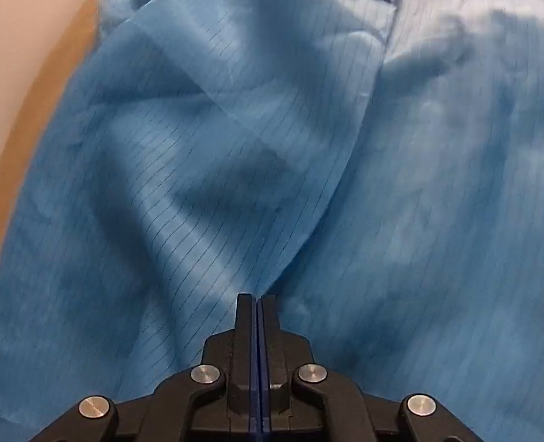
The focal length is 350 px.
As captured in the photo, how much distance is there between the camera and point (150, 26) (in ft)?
0.547

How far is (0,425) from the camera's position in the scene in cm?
14.8

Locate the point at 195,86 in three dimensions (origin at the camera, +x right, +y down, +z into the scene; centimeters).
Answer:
(-3.6, -6.4, 16.1)

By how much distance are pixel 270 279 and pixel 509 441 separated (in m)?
0.108

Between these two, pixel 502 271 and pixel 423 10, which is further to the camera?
pixel 423 10

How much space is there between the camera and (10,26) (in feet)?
0.936

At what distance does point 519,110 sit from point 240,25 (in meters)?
0.142

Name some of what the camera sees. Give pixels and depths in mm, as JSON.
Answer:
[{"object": "jacket", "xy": [303, 110], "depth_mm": 145}]

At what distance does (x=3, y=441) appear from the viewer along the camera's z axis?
144 mm

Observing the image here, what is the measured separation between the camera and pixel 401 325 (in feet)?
0.365

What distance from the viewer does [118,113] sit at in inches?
6.68

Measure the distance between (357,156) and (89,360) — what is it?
0.151 m

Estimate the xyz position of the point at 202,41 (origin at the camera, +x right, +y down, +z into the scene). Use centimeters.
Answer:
(-3.4, -9.0, 16.4)

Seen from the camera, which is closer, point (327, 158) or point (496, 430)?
point (496, 430)

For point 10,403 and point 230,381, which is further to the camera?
point 10,403

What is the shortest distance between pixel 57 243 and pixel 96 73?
9.6 cm

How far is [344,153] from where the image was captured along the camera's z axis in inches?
5.30

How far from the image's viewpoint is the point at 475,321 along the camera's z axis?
104 millimetres
